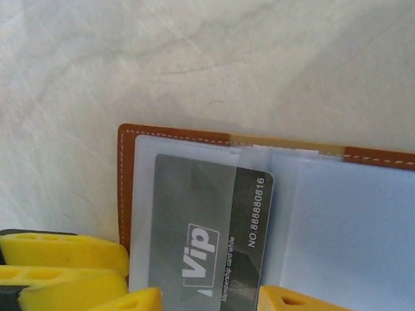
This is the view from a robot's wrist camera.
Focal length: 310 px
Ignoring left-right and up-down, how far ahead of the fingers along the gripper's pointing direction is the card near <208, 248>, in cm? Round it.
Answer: 4cm.
